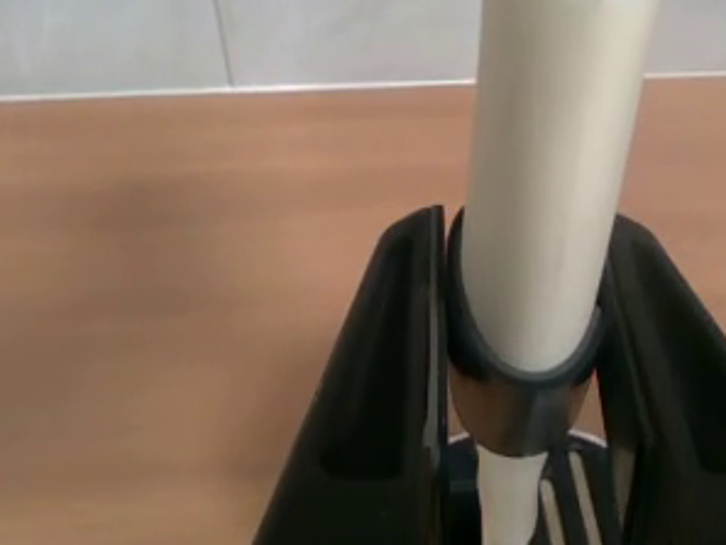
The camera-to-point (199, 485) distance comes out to 523 mm.
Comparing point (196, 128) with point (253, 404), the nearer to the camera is point (253, 404).
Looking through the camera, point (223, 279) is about 611 mm away.
